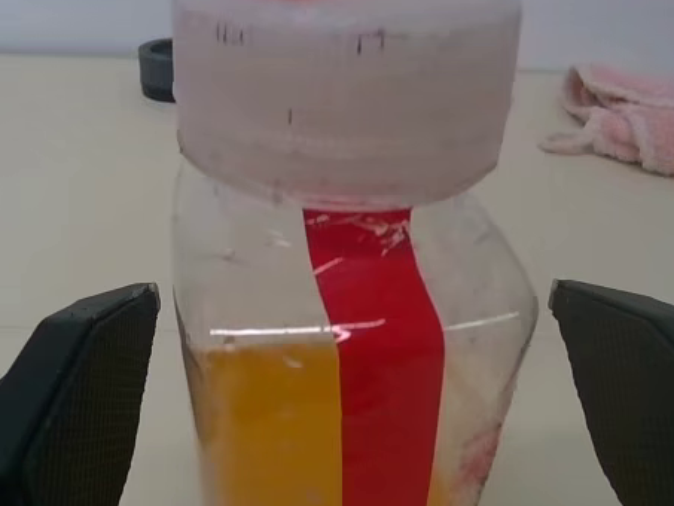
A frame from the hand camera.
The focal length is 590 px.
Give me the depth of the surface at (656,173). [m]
0.39 m
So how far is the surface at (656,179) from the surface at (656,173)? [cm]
1 cm
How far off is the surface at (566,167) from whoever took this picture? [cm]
39 cm
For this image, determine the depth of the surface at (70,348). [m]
0.07 m
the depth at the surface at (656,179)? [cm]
38 cm
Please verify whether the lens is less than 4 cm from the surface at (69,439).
no
